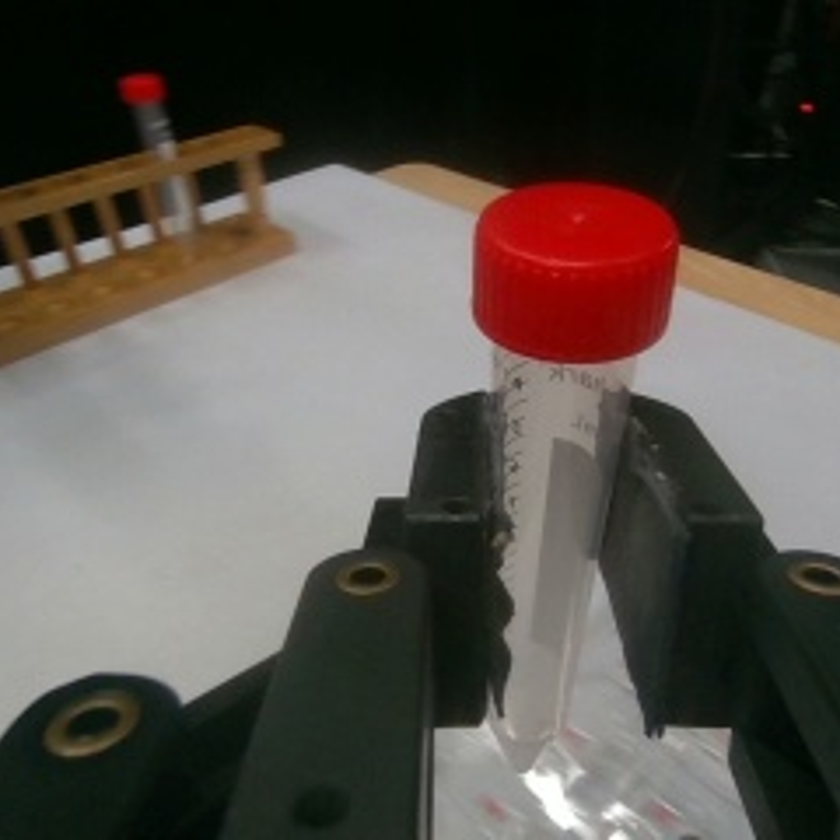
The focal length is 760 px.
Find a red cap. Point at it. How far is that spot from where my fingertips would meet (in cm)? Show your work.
Where the fingertips would meet: at (535, 463), depth ≈ 11.2 cm
Red cap: at (575, 239), depth ≈ 6.5 cm
Ahead = object depth - fingertip depth = 6.5 - 11.2 = -4.7 cm
Right of the fingertips ≈ 0.0 cm
Down from the fingertips ≈ -2.2 cm
Distance = sqrt(ahead^2 + right^2 + down^2) = sqrt((-4.7)^2 + 0.0^2 + (-2.2)^2) = 5.2 cm
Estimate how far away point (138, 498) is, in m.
0.343
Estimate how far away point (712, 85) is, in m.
1.445
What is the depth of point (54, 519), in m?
0.333
